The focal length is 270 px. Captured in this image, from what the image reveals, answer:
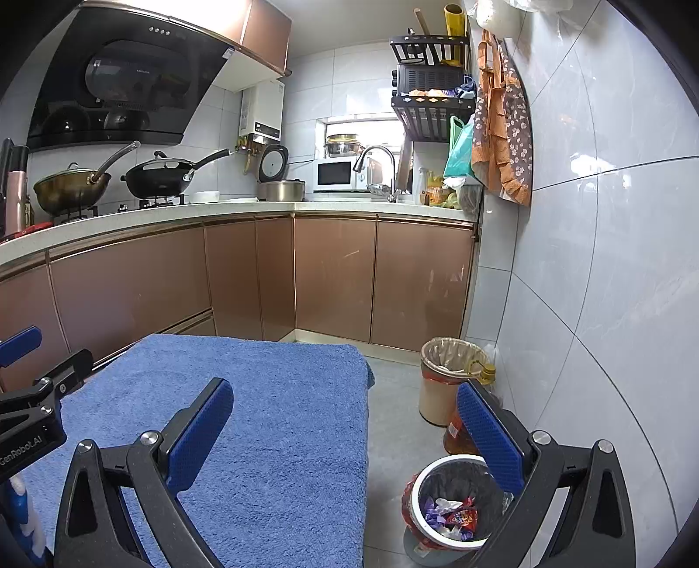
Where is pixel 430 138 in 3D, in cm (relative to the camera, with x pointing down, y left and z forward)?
(-103.7, -53.5, 138.6)

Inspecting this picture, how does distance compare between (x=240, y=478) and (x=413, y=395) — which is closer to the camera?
(x=240, y=478)

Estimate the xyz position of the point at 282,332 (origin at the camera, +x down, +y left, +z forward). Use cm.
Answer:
(15.2, 34.0, 143.7)

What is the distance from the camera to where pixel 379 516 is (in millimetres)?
592

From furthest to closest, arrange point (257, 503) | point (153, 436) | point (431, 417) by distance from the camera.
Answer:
point (431, 417), point (257, 503), point (153, 436)

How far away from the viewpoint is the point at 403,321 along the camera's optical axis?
4.288ft

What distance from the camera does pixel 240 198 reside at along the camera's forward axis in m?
1.645

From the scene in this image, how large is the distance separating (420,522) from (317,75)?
8.087 feet

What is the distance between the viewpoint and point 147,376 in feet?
1.424

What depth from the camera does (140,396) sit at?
37.5cm

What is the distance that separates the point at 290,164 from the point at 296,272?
38.02 inches

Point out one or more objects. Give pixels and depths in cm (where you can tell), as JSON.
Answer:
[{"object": "oil bottle", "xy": [461, 431]}, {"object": "sink tap", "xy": [394, 174], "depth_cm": 154.0}, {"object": "microwave", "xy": [333, 174], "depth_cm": 170.5}, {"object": "taller beige bin", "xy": [441, 380], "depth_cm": 86.4}, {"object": "small white-rimmed bin", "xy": [454, 502], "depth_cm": 49.1}]

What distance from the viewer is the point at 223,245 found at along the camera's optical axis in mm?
926

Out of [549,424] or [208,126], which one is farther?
[208,126]

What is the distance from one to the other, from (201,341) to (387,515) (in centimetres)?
70.0

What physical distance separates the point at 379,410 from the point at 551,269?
2.738ft

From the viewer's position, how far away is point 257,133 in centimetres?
144.4

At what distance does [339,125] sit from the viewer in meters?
1.682
